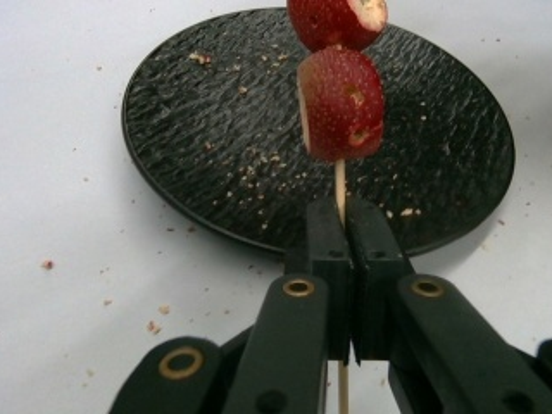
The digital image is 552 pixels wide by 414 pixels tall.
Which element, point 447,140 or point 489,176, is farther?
point 447,140

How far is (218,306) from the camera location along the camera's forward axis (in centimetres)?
15.3

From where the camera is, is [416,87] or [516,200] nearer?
[516,200]

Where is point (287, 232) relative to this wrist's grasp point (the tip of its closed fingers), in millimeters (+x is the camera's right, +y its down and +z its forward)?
(-12, 3, 41)

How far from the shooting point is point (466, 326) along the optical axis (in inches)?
2.30

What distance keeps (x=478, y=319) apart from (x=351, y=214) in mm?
43

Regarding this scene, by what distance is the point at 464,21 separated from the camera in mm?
325

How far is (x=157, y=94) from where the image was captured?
20.5cm

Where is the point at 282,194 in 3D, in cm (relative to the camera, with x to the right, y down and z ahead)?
(0.3, -0.6, 17.5)

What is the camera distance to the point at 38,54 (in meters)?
0.254

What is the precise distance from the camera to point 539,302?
0.159m

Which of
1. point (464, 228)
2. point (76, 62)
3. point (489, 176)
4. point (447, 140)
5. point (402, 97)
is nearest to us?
point (464, 228)

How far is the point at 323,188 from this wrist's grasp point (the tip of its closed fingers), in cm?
7.1

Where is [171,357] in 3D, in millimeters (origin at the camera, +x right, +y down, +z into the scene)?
(-16, 24, 60)

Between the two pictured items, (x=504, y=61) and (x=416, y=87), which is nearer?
(x=416, y=87)

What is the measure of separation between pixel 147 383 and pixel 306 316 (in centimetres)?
2.6

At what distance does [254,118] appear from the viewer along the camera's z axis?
0.211 m

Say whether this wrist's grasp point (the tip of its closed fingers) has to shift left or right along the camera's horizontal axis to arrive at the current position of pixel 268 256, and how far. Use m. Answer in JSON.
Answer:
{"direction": "left", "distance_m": 0.020}

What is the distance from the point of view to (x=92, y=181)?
0.190 meters

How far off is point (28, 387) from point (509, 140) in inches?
9.42

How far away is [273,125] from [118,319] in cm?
12.3

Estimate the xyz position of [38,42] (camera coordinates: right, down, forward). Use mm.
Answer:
(-160, -112, 263)

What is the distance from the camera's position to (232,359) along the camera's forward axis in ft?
0.213

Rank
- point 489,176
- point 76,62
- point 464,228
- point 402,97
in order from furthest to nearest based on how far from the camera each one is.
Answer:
point 76,62, point 402,97, point 489,176, point 464,228

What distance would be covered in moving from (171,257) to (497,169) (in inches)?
6.38

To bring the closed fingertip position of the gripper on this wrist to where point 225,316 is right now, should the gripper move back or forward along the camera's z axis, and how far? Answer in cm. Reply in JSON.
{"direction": "forward", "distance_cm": 3.8}

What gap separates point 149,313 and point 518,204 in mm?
192
